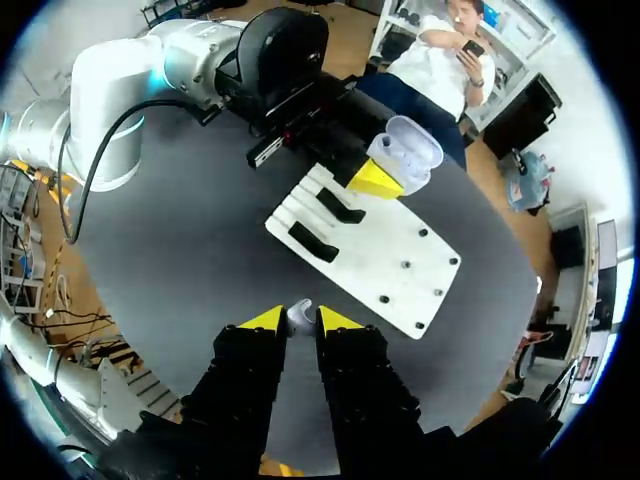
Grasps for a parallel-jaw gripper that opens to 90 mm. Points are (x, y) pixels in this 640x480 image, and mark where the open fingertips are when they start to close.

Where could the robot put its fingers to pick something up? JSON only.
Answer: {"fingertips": [[328, 221], [345, 199]]}

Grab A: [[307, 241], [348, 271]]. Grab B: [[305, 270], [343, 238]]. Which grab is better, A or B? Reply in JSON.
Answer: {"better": "B", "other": "finger_hits_object"}

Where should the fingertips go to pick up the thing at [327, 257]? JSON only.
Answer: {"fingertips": [[301, 257], [320, 232]]}

